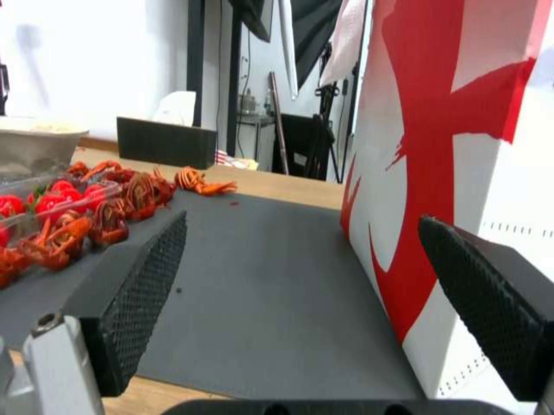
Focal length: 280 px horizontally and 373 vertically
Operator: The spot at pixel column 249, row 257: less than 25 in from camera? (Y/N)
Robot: Y.
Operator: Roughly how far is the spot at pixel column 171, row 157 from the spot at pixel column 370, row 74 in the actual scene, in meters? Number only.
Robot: 0.554
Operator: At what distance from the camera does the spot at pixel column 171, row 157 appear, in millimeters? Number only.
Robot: 714
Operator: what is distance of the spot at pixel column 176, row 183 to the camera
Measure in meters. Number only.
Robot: 0.541
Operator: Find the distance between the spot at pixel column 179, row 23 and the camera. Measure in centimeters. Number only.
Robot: 92.9
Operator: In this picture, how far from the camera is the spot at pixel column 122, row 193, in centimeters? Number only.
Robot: 39.8
